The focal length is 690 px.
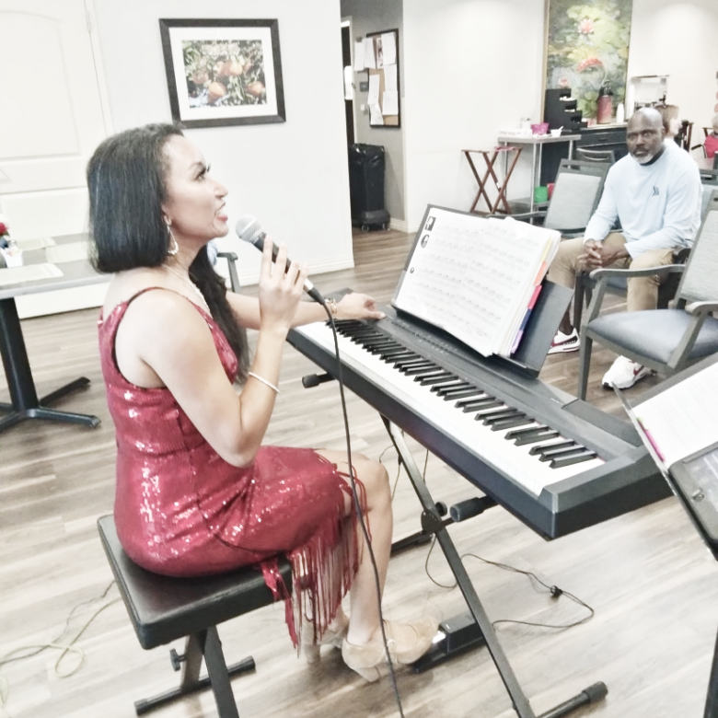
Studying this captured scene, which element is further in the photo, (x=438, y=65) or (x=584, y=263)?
(x=438, y=65)

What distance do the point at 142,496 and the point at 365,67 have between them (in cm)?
677

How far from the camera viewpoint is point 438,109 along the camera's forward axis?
6.87m

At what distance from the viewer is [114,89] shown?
178 inches

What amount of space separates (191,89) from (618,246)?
3.06 metres

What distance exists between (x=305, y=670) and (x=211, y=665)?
0.51m

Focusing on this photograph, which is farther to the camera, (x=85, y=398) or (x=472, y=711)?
(x=85, y=398)

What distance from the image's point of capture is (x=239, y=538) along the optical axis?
4.22 ft

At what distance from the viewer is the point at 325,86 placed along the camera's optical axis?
5.19 metres

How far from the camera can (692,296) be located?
2.73m

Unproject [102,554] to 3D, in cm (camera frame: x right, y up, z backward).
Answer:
(-83, -63, -222)

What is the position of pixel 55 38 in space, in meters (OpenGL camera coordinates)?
(-1.89, 2.00, -4.29)

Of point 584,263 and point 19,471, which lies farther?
point 584,263

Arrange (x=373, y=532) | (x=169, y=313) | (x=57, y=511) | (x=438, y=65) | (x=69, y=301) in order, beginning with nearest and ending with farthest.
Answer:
1. (x=169, y=313)
2. (x=373, y=532)
3. (x=57, y=511)
4. (x=69, y=301)
5. (x=438, y=65)

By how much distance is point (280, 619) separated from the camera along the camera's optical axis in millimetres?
1912

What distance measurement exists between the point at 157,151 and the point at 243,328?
22.3 inches

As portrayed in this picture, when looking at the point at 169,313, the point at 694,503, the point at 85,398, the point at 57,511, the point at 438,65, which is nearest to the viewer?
the point at 694,503

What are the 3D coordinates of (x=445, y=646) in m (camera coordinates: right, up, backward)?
(0.22, -0.72, -1.72)

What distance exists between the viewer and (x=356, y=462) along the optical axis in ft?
4.97

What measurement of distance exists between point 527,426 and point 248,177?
4312mm

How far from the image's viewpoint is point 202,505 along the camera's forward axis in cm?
129

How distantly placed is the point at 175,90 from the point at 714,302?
3.77 meters

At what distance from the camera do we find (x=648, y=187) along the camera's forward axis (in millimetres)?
3391
